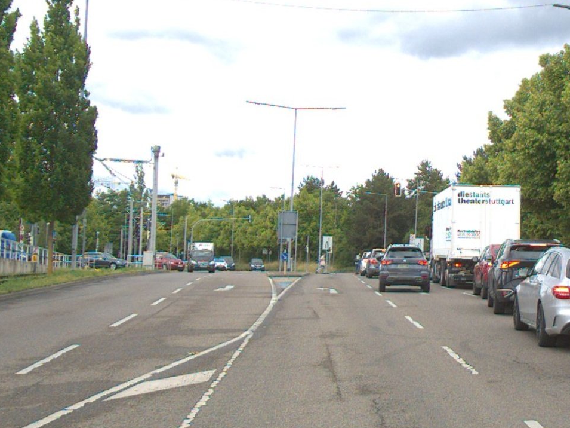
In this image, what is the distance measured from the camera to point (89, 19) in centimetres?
3998

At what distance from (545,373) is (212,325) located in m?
7.45

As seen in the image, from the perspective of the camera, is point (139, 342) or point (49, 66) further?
point (49, 66)

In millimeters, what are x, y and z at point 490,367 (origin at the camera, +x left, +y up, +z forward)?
(-2527, -1802, 11622)

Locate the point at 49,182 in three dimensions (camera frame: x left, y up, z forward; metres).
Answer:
(8.37, 1.08, 35.45)

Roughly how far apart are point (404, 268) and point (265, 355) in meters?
19.0

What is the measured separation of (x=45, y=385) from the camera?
1009cm

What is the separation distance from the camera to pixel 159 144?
66.3m

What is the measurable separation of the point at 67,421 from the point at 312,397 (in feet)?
7.78

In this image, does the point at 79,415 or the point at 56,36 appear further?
the point at 56,36

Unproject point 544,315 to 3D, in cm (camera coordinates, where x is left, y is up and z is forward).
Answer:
(-396, -148, 1444)

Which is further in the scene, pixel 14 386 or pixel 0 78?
pixel 0 78

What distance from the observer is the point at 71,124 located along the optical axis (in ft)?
118

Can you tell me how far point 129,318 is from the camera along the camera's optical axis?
61.0 ft

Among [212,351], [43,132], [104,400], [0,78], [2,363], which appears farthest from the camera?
[43,132]

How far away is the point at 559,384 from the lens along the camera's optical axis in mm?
10419

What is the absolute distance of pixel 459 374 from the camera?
36.1ft

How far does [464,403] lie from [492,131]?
5499cm

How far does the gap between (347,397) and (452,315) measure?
1109 centimetres

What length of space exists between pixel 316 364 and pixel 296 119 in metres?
58.1

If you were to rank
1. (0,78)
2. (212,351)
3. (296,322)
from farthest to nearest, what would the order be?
(0,78)
(296,322)
(212,351)

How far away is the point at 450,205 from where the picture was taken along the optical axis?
36020 mm

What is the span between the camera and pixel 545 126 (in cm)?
4356
